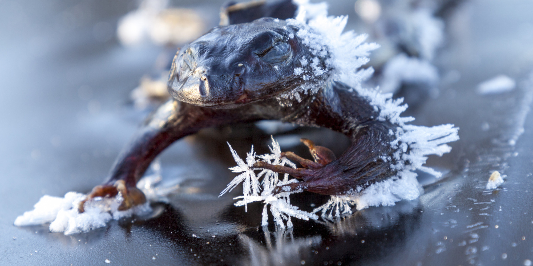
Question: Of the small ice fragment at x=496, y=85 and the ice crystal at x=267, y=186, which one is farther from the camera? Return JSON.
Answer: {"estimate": "small ice fragment"}

